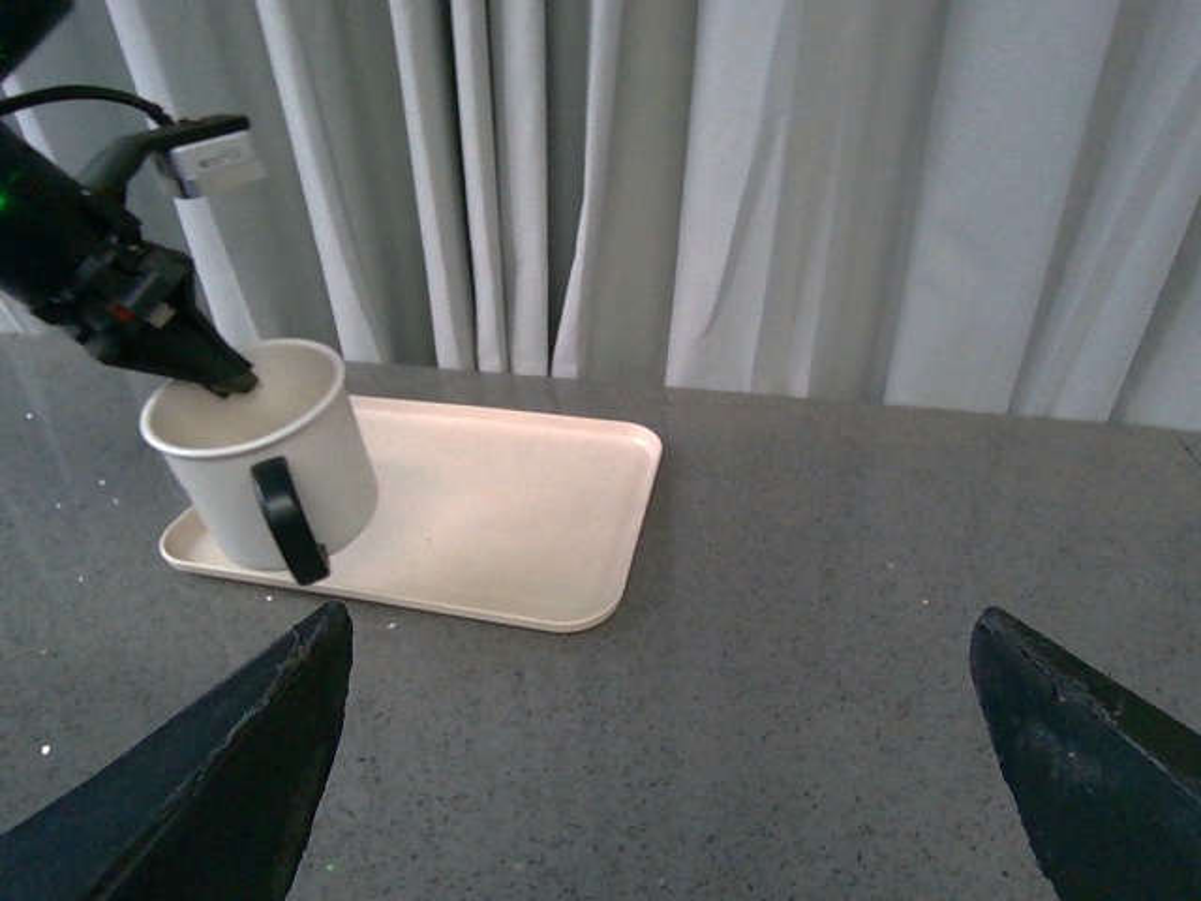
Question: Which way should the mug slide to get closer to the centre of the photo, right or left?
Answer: Right

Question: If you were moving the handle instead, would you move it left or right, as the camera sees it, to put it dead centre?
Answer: Right

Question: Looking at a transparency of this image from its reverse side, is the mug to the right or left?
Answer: Right

